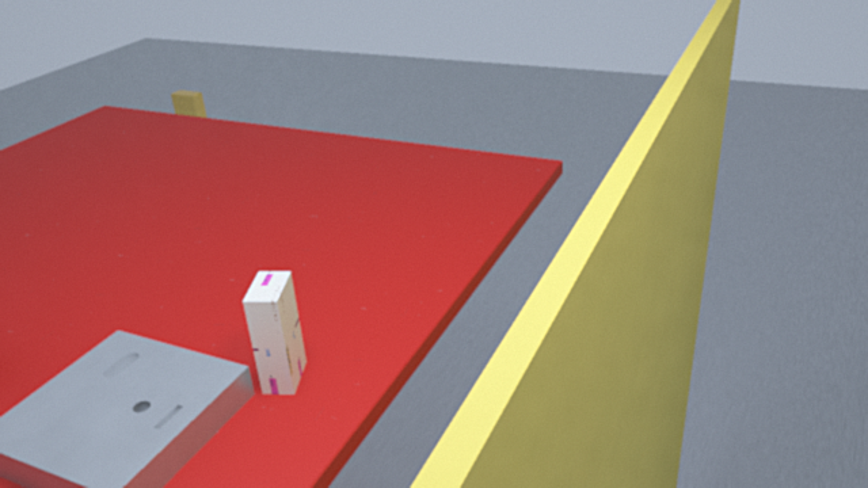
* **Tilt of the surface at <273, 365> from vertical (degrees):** 0 deg
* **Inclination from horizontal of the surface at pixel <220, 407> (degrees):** 90 deg
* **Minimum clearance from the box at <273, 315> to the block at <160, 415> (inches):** 0.4 inches
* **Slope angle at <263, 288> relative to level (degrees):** 0 deg
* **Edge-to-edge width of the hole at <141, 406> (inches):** 0.8 inches
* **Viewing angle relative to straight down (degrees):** 61 deg
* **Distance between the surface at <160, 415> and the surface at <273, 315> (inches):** 6.3 inches
